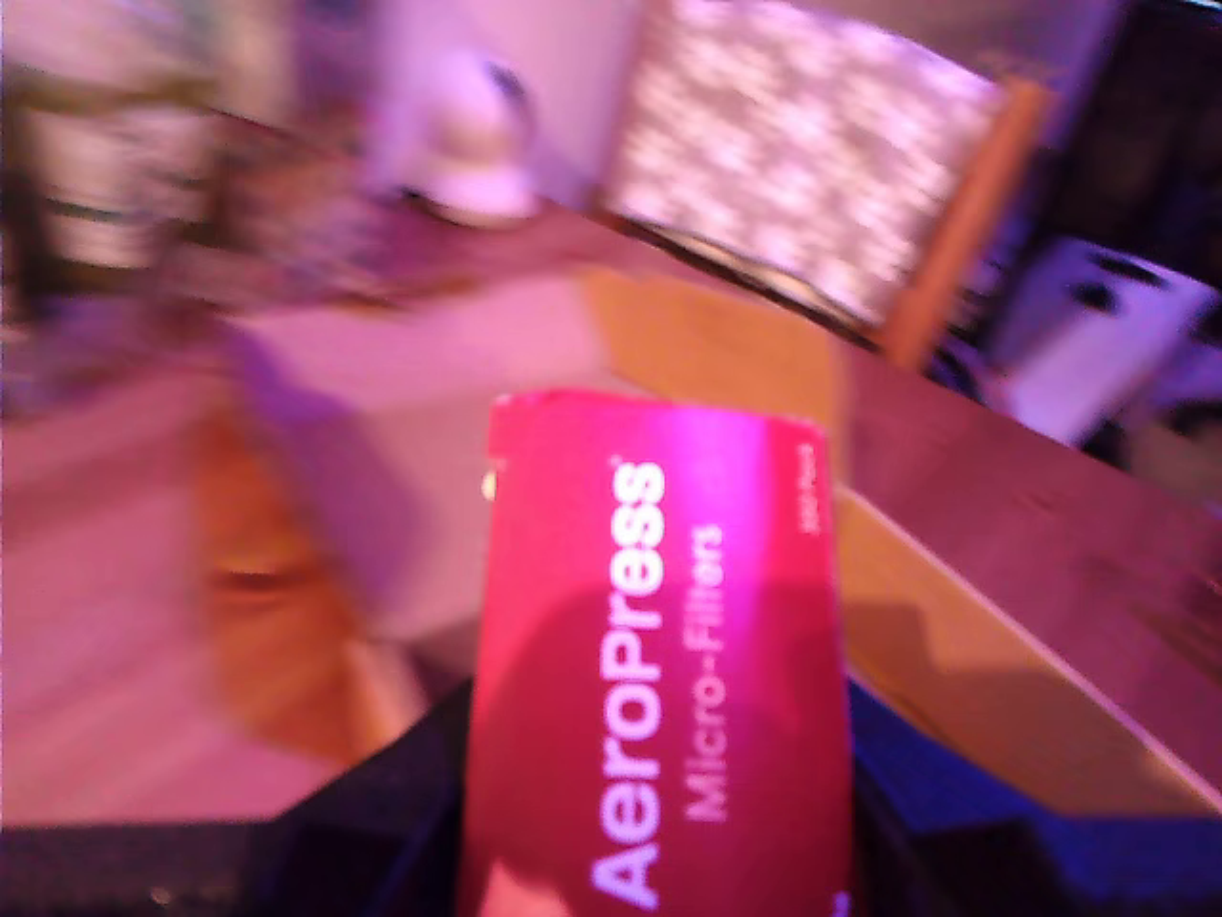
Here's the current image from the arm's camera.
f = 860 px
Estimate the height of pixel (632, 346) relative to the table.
Its height is 36mm.

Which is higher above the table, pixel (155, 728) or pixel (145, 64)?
Pixel (145, 64) is higher.

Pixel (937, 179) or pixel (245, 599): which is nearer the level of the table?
Pixel (245, 599) is lower.

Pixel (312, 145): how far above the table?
It's 99mm up.

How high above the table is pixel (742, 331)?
It's 86mm up.

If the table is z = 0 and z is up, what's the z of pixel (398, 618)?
It's 62mm up.

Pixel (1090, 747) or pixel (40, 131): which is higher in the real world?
Pixel (40, 131) is higher.

